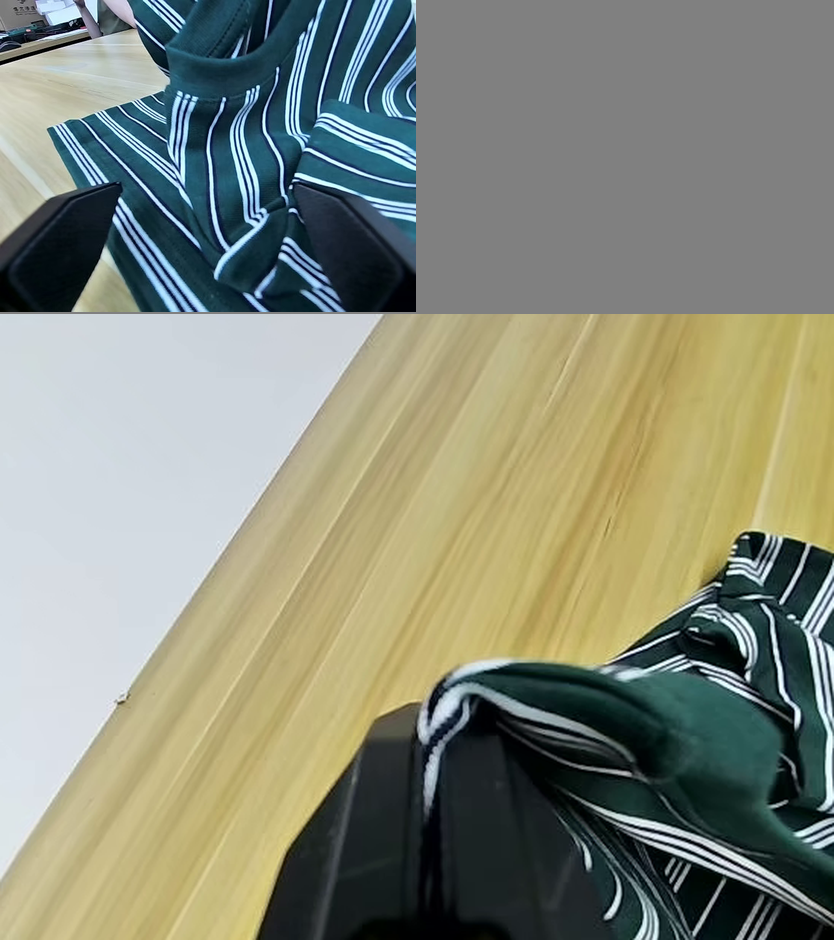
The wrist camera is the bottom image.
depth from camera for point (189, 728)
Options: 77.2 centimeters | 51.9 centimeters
51.9 centimeters
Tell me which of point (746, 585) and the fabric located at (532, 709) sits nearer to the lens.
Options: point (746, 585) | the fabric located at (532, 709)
the fabric located at (532, 709)
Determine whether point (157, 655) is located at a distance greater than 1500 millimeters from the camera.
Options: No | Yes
No
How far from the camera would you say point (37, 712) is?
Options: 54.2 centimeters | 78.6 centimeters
54.2 centimeters
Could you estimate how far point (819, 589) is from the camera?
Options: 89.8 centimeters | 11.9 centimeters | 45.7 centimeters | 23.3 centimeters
23.3 centimeters
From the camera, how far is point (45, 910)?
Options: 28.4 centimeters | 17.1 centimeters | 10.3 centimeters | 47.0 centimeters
47.0 centimeters
